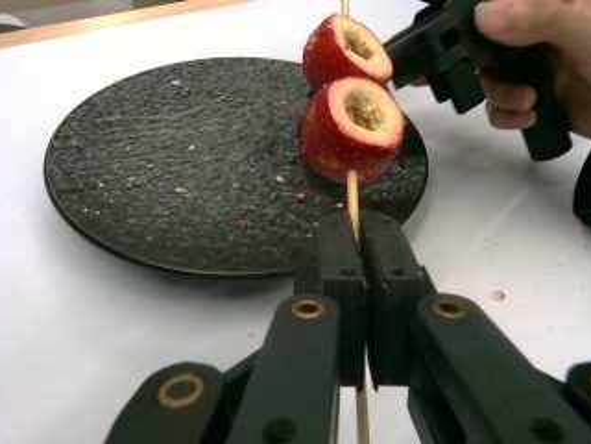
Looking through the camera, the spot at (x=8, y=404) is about 146 mm away.
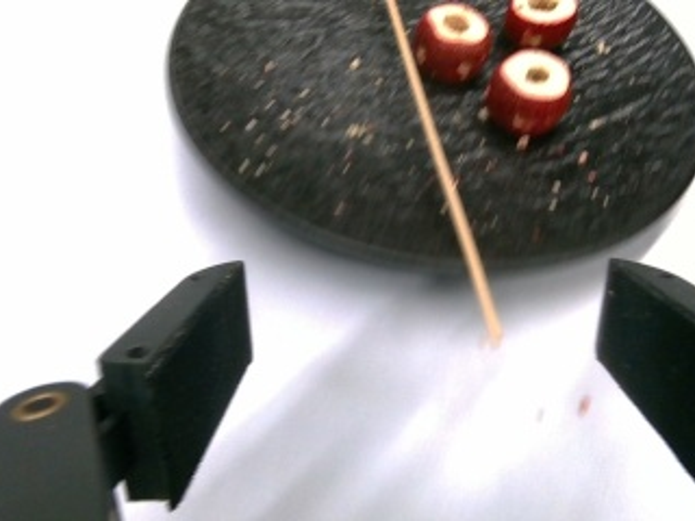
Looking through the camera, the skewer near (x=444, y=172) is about 163 mm away.
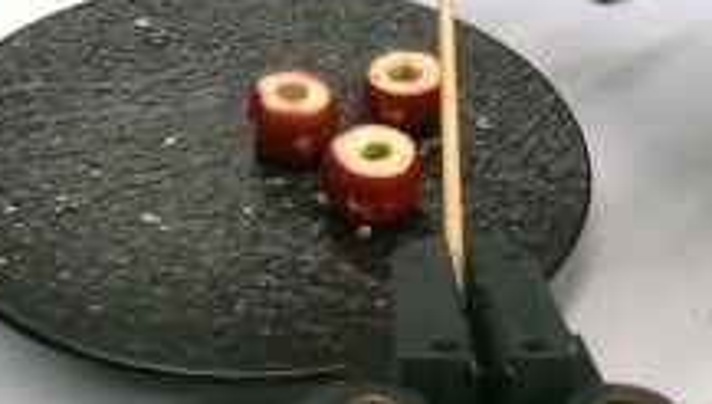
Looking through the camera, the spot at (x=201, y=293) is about 188 mm away.
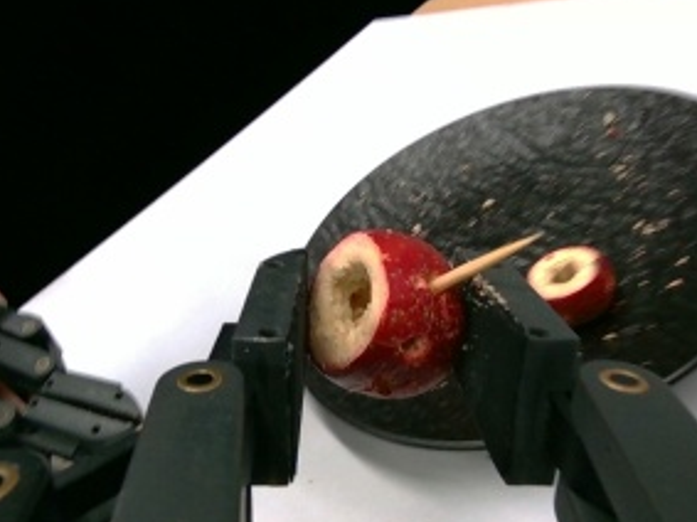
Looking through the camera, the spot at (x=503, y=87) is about 367 mm away.
